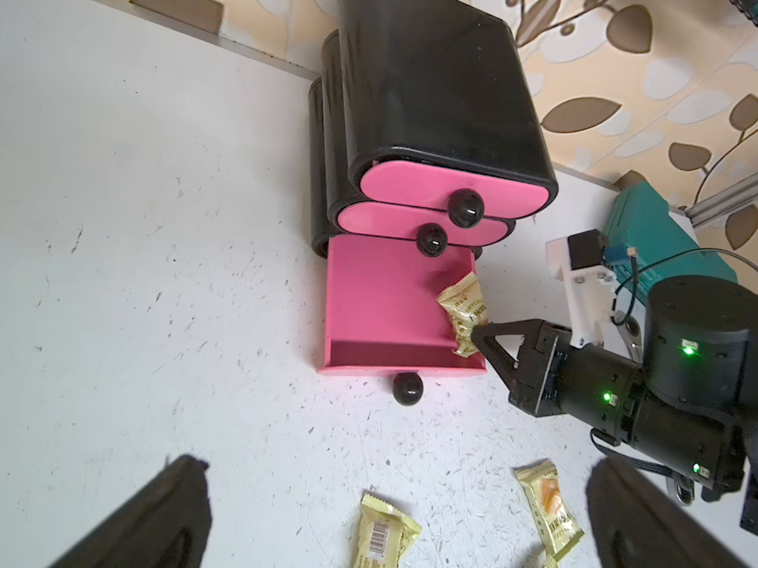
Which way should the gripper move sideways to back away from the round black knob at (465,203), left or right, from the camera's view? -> left
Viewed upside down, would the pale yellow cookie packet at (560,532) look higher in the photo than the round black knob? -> yes
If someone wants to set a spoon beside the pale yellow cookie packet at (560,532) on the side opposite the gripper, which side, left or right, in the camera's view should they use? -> right
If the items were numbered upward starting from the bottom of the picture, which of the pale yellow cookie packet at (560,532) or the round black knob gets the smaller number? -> the pale yellow cookie packet
